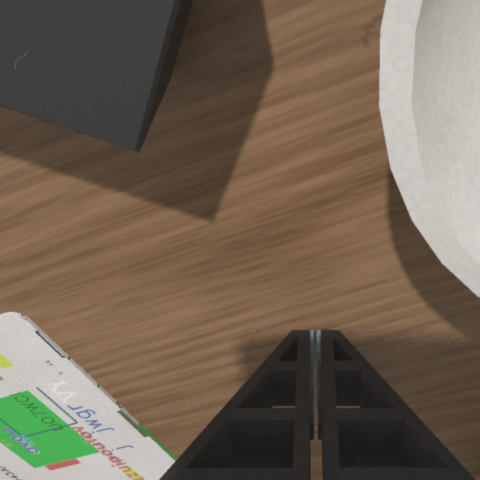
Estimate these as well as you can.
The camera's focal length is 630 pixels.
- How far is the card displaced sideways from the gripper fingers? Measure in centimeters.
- left: 6.3 cm
